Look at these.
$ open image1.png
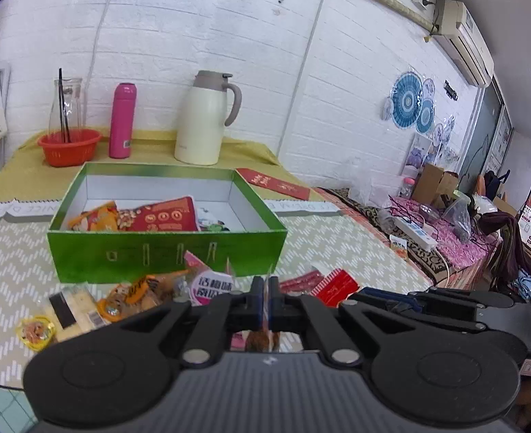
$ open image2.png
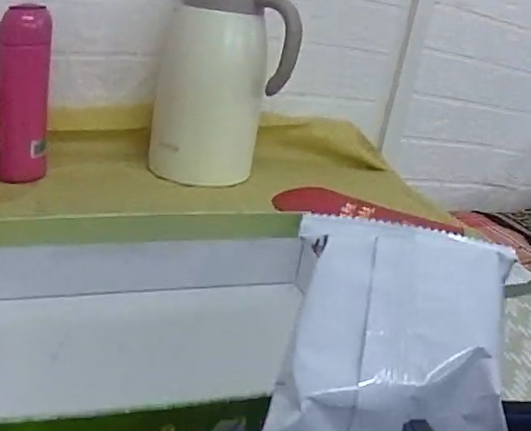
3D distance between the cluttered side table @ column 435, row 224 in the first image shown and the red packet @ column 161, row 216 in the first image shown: 120.1 centimeters
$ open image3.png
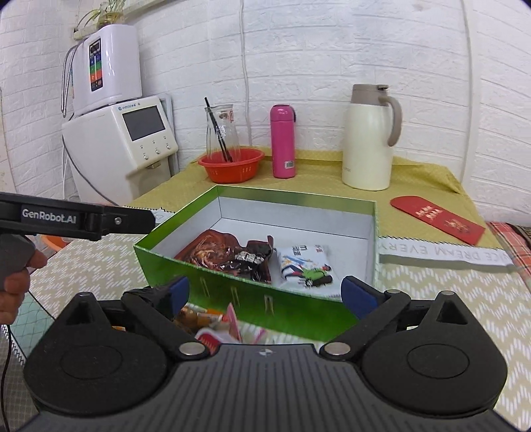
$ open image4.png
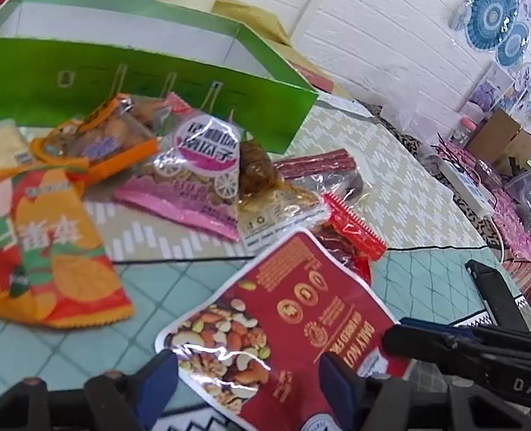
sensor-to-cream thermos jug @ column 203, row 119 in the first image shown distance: 62.5 centimeters
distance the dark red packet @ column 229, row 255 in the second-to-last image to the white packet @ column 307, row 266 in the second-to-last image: 11.1 centimeters
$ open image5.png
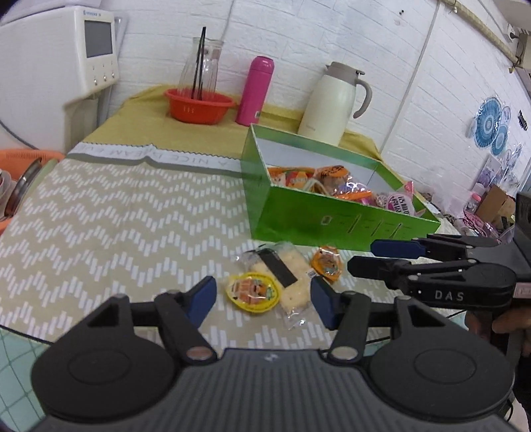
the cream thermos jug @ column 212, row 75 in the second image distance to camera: 68.0 centimeters
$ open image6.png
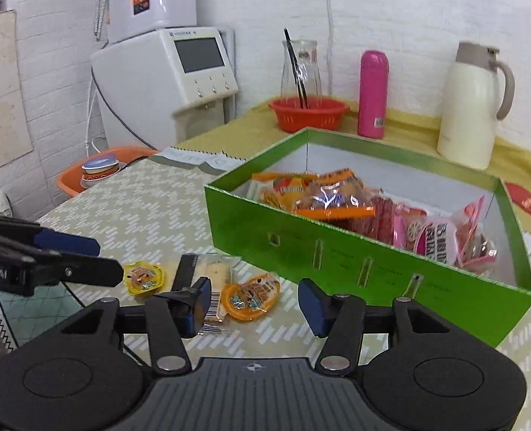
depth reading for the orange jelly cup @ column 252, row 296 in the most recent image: 20.3 centimeters
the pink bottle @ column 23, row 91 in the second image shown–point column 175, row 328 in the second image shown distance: 35.3 centimeters
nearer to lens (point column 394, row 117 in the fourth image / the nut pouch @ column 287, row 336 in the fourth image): The nut pouch @ column 287, row 336 in the fourth image
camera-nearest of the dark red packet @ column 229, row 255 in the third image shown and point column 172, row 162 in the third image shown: The dark red packet @ column 229, row 255 in the third image shown
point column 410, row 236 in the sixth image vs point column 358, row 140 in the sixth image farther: Point column 358, row 140 in the sixth image
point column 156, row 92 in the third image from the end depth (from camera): 25.9 centimeters
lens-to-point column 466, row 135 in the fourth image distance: 141.6 centimeters
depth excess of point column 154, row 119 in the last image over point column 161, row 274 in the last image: 46.9 centimeters
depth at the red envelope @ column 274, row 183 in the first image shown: 66.8 centimeters
